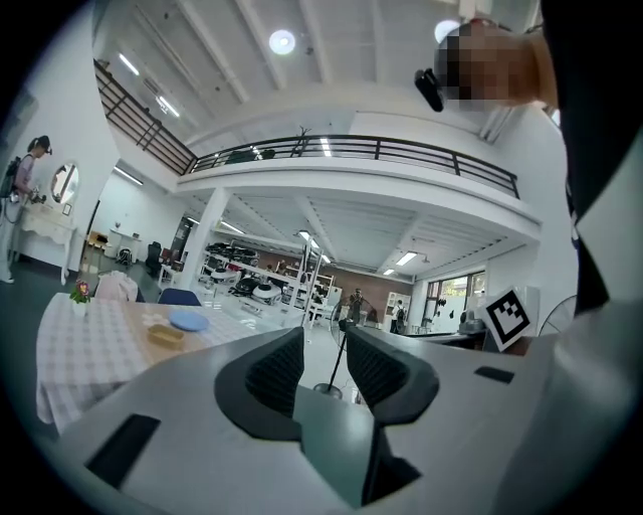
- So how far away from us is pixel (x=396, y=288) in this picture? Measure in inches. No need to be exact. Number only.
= 184
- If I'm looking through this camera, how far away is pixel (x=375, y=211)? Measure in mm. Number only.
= 2588
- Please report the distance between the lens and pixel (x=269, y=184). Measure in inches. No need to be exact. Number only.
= 83
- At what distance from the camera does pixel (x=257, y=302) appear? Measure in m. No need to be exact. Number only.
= 1.83
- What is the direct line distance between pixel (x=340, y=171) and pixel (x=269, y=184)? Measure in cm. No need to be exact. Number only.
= 107
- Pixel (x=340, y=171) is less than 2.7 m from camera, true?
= yes
